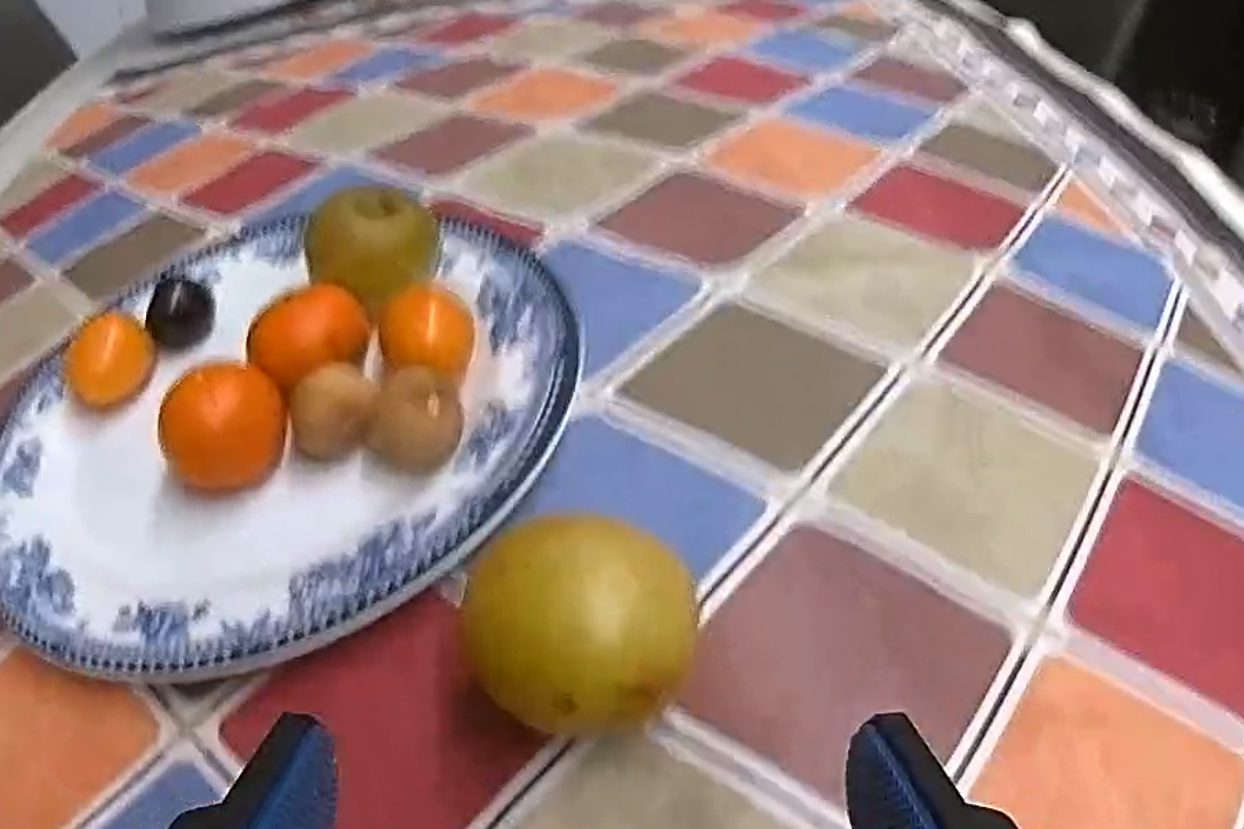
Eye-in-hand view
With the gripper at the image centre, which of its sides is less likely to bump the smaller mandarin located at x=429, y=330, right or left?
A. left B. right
B.
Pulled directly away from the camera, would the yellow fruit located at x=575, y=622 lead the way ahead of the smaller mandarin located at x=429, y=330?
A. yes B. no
B.
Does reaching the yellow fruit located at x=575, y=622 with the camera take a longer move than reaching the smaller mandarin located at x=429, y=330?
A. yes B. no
B.
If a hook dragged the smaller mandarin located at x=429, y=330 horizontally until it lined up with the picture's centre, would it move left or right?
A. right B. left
A.
